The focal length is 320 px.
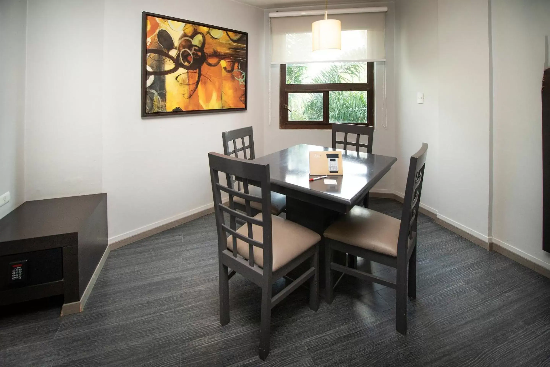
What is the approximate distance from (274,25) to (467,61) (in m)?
2.23

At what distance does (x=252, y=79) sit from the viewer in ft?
12.8

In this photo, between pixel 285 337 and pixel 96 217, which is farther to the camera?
pixel 96 217

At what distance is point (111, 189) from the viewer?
8.89 feet

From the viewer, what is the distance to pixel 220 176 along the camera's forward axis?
370 cm

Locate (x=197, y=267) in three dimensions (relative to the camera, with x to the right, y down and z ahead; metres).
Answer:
(-0.59, 0.64, 2.44)

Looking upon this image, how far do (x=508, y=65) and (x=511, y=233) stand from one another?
1268mm

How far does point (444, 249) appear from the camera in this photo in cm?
268

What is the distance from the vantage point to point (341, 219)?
1981 mm

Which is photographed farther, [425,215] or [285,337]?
[425,215]

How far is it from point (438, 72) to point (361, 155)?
4.45 ft

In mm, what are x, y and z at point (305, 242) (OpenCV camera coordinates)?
(169, 321, 1765)

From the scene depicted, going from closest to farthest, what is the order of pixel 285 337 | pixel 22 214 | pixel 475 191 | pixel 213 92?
pixel 285 337, pixel 22 214, pixel 475 191, pixel 213 92

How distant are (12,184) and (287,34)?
3210mm

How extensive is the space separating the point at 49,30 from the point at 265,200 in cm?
210

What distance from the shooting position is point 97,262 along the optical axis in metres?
2.33

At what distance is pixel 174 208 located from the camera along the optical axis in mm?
3256

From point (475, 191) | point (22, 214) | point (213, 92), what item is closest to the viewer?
point (22, 214)

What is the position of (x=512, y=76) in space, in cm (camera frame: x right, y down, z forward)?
(174, -78, 236)

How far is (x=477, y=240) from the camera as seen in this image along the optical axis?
2760 millimetres

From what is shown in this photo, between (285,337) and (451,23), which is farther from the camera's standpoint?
(451,23)

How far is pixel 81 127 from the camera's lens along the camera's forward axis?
249 centimetres

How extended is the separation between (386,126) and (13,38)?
3.65 m
